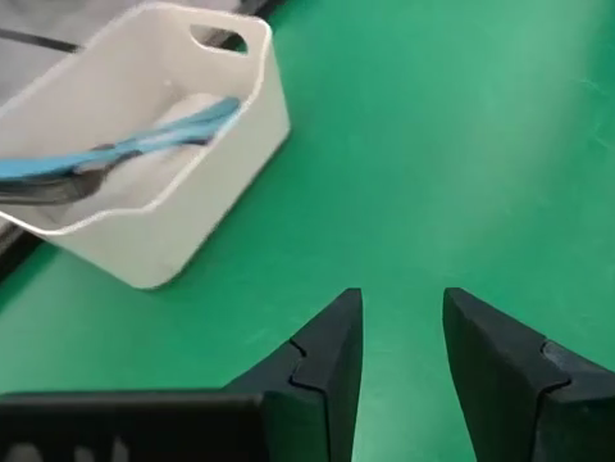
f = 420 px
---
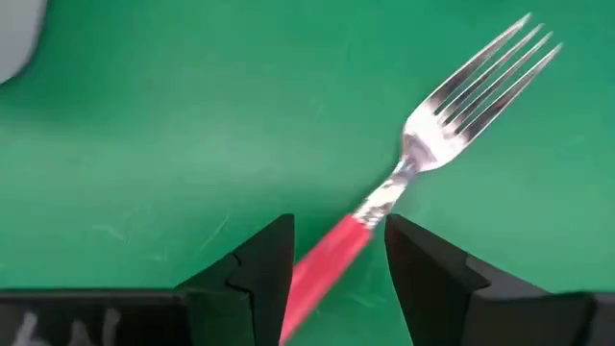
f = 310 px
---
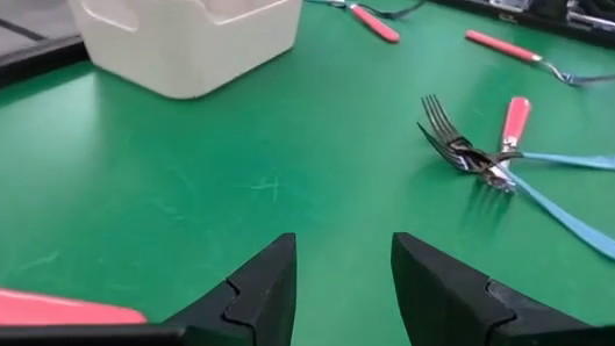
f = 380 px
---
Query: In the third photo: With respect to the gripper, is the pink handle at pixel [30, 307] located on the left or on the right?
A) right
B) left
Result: B
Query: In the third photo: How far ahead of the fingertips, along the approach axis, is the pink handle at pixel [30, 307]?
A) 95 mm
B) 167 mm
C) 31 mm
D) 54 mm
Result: C
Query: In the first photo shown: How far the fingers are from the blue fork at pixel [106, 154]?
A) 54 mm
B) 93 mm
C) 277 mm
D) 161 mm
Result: C
